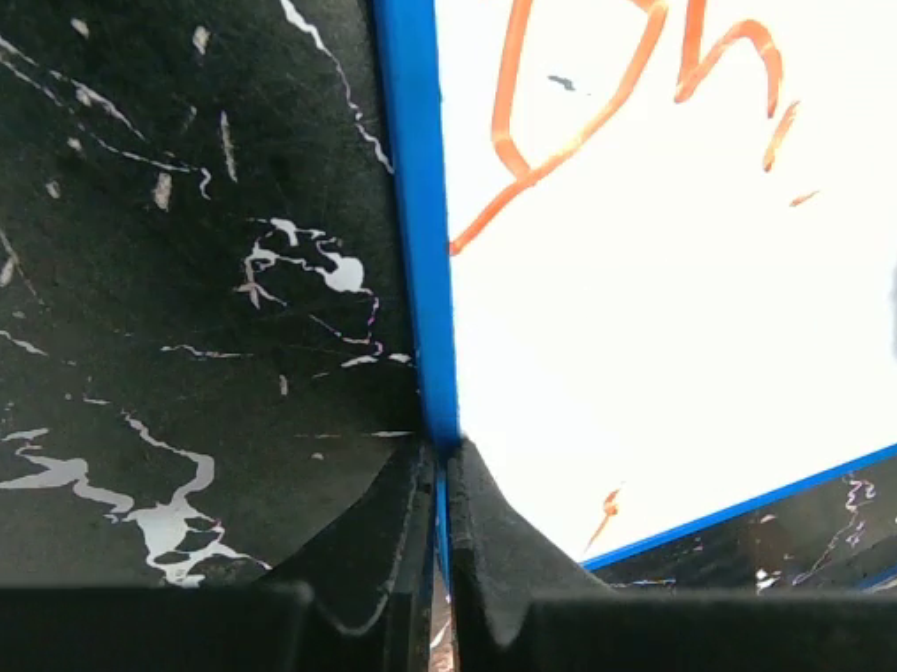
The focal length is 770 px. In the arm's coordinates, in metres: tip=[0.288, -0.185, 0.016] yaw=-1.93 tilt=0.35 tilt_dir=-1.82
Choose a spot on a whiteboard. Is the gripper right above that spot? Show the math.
Whiteboard: at (680, 191)
Where the gripper would land: (437, 444)
Gap right in the picture ≈ 0.040 m
Gap up in the picture ≈ 0.051 m
Picture right, in the arm's axes = (cos(yaw), sin(yaw)) = (cos(-1.93), sin(-1.93)) = (-0.352, -0.936)
Picture up, in the arm's axes = (-sin(yaw), cos(yaw)) = (0.936, -0.352)
Move = gap right · picture right + gap up · picture up = 0.040 · (-0.352, -0.936) + 0.051 · (0.936, -0.352) = (0.034, -0.055) m
Target = tip + move = (0.288, -0.185) + (0.034, -0.055) = (0.322, -0.240) m
Length of the move = √(0.034² + (-0.055)²) = 0.065 m
Lined up (within 0.02 m)? 0.065 ≥ 0.02, so no
